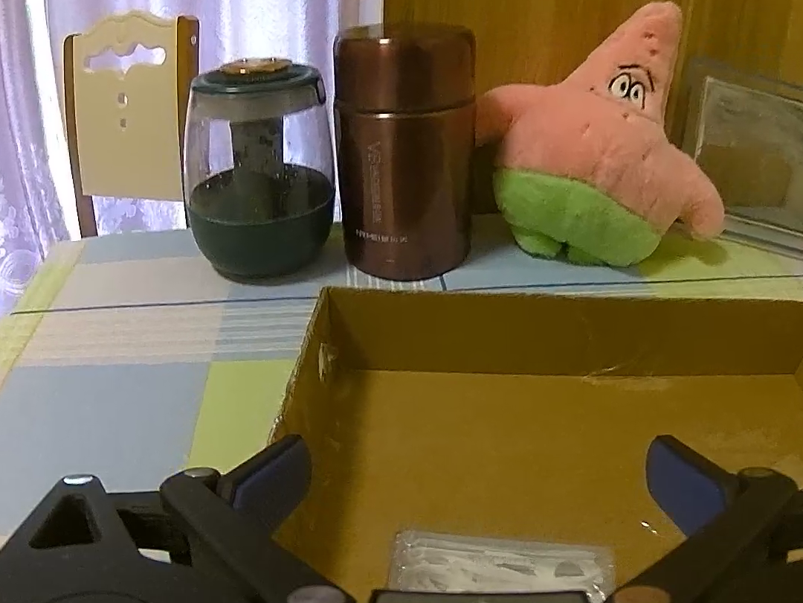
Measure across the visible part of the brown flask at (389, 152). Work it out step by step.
Physical span ≈ 10.4 cm
Opposite edges: (337, 152), (471, 152)
Span in pixels = 471 - 337 = 134 px
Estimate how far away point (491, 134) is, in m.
0.453
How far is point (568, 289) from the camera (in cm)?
44.5
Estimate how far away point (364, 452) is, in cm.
29.2
